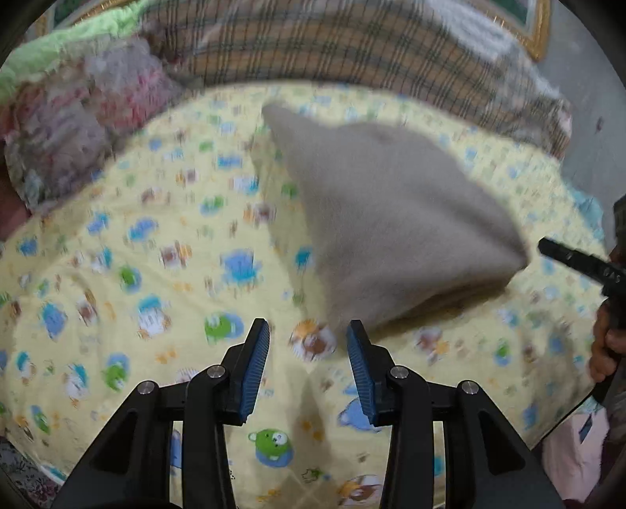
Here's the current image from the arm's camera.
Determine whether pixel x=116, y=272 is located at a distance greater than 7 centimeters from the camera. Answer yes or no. Yes
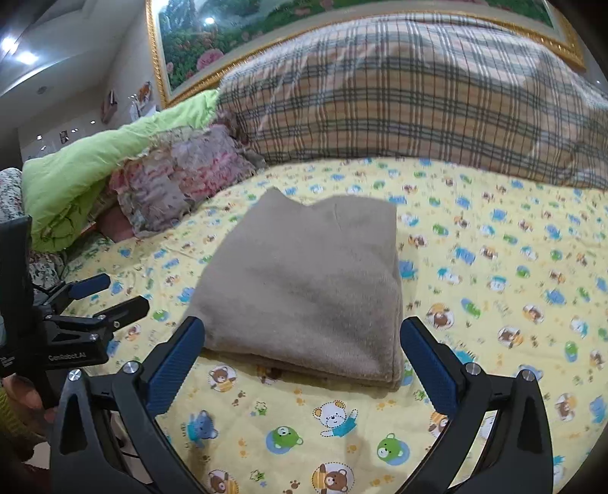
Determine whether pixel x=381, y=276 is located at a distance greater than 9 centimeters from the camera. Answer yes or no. Yes
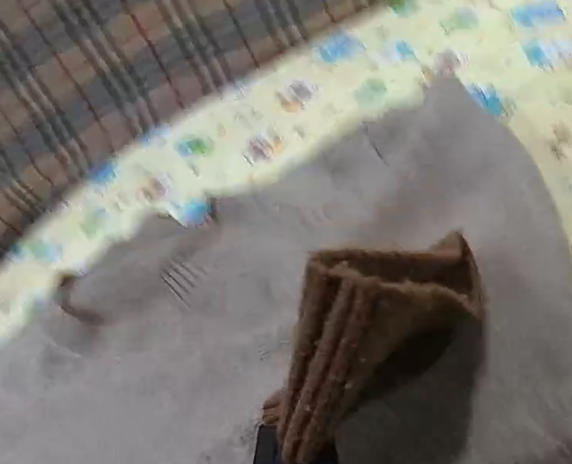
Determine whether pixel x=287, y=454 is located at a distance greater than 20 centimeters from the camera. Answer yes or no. No
